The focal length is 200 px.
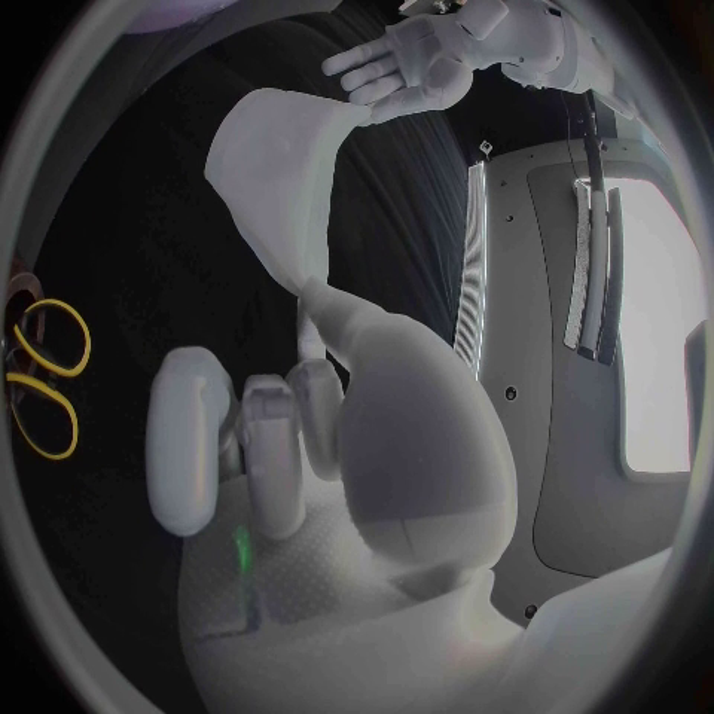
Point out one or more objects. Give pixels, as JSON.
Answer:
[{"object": "mask", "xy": [283, 179]}]

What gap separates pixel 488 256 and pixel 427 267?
0.868 m

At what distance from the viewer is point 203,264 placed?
40.5 cm

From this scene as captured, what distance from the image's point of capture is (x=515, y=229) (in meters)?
1.323

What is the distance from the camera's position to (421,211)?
109.3cm

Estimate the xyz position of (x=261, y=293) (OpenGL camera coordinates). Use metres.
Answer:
(-0.251, 0.139, -0.516)

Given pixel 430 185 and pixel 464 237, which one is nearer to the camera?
pixel 430 185

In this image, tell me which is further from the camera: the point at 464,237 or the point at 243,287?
the point at 464,237

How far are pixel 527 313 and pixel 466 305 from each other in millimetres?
489

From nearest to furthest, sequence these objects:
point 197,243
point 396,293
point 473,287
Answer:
point 197,243 < point 396,293 < point 473,287

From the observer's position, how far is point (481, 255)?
4.898 ft

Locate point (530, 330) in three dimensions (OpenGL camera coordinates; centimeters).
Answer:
(124.4, 14.0, -105.9)

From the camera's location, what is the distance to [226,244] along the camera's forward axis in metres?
0.441

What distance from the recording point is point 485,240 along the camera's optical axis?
1518 millimetres

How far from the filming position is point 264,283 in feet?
1.707

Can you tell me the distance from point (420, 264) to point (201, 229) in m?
1.057

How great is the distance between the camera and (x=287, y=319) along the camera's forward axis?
1.883ft

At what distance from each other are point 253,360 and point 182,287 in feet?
0.805
